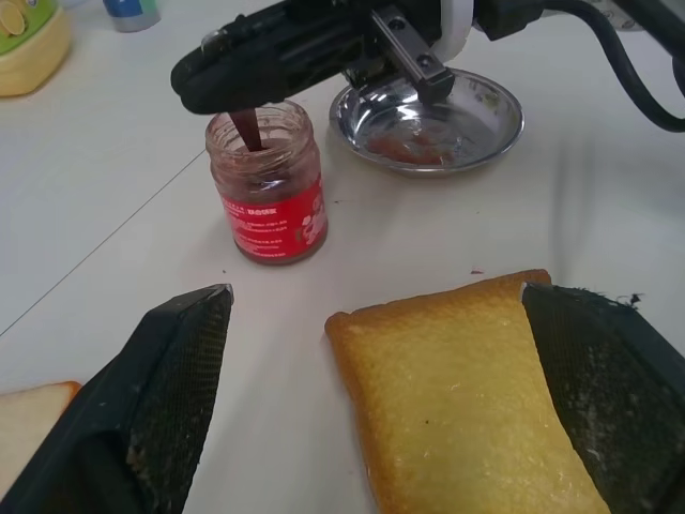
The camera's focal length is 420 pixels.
(1) From the camera's point of view, is the steel dish @ (428, 119) more than 80 centimetres away? Write 1 for yes and 0 for no. If something is missing from the image, reply none.
Solution: 0
